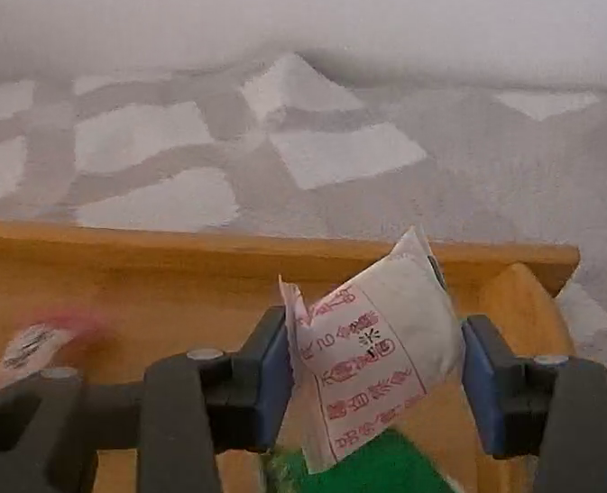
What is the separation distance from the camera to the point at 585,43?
43.8 centimetres

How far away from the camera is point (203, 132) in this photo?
1.422 feet

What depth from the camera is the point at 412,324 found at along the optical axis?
13.3 centimetres

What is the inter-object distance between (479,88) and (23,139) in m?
0.330

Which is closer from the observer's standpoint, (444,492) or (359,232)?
(444,492)

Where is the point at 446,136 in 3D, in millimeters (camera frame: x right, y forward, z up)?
(88, 406, 68)

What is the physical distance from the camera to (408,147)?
0.397 meters

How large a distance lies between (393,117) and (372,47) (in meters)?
0.084

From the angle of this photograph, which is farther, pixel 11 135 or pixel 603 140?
pixel 11 135

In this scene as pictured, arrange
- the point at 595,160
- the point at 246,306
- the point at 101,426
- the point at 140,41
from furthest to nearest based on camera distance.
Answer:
the point at 140,41 → the point at 595,160 → the point at 246,306 → the point at 101,426

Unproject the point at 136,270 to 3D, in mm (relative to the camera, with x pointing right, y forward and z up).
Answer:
(-78, 310, -12)

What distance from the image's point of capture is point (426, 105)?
1.449 ft

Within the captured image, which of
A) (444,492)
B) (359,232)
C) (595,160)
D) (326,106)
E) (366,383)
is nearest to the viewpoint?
(366,383)

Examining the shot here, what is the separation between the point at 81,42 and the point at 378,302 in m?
0.493

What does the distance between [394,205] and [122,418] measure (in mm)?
275

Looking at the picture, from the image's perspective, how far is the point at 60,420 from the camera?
0.079 meters

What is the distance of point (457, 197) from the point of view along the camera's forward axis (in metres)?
0.355

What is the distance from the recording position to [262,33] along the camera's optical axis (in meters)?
0.499

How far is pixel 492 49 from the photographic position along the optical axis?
18.16 inches

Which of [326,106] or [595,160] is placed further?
[326,106]

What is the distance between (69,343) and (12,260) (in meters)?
0.089

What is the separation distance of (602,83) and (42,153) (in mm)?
404

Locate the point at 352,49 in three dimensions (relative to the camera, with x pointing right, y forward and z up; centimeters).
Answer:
(3.5, 49.0, 14.8)
